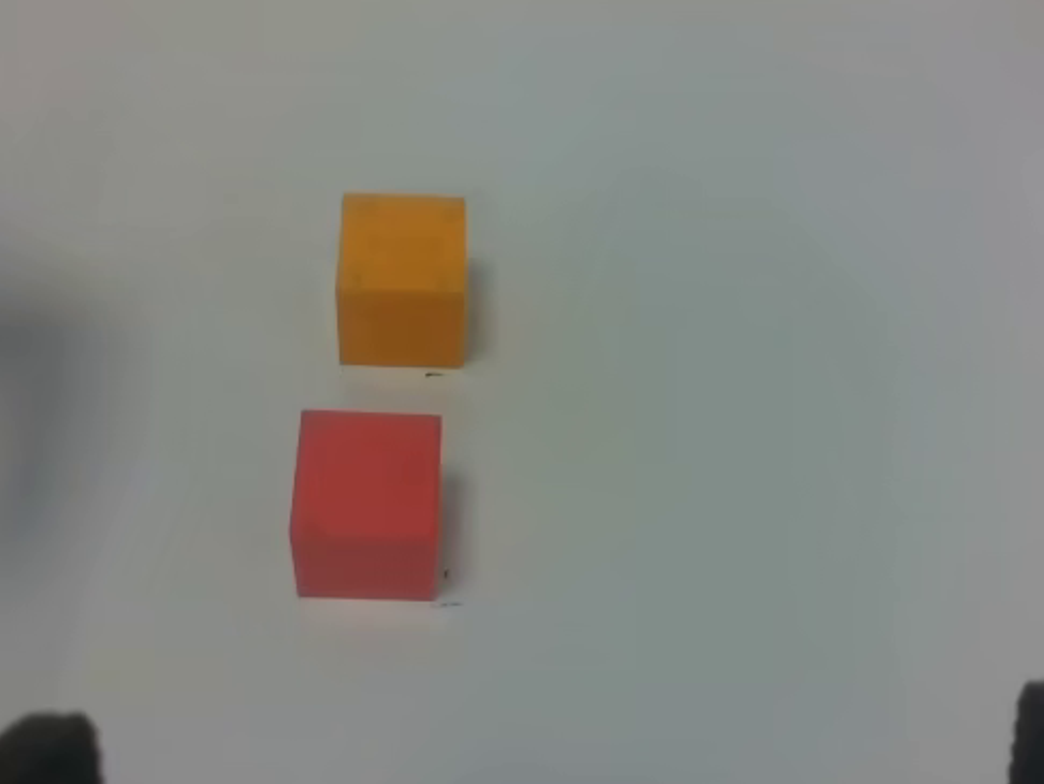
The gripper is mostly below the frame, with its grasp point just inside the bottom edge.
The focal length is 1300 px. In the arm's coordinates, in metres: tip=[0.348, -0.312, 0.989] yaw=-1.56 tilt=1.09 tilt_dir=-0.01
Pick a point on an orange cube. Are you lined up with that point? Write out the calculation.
Orange cube: pixel (402, 280)
Going straight down, the gripper lands: below the picture
Offset right in the picture ≈ -0.016 m
Offset up in the picture ≈ 0.247 m
Picture right, in the arm's axes = (cos(yaw), sin(yaw)) = (cos(-1.56), sin(-1.56)) = (0.011, -1.000)
Picture up, in the arm's axes = (-sin(yaw), cos(yaw)) = (1.000, 0.011)
Move = offset right × picture right + offset up × picture up = -0.016 × (0.011, -1.000) + 0.247 × (1.000, 0.011) = (0.247, 0.019) m
Target = tip + move = (0.348, -0.312) + (0.247, 0.019) = (0.595, -0.293) m
Length of the move = √(0.247² + 0.019²) = 0.248 m
Lined up (within 0.02 m)? 0.248 ≥ 0.02, so no
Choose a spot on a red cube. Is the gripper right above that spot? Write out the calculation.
Red cube: pixel (368, 503)
Going straight down, the gripper lands: below the picture
Offset right in the picture ≈ -0.023 m
Offset up in the picture ≈ 0.164 m
Picture right, in the arm's axes = (cos(yaw), sin(yaw)) = (cos(-1.56), sin(-1.56)) = (0.011, -1.000)
Picture up, in the arm's axes = (-sin(yaw), cos(yaw)) = (1.000, 0.011)
Move = offset right × picture right + offset up × picture up = -0.023 × (0.011, -1.000) + 0.164 × (1.000, 0.011) = (0.164, 0.025) m
Target = tip + move = (0.348, -0.312) + (0.164, 0.025) = (0.512, -0.287) m
Length of the move = √(0.164² + 0.025²) = 0.166 m
Lined up (within 0.02 m)? 0.166 ≥ 0.02, so no
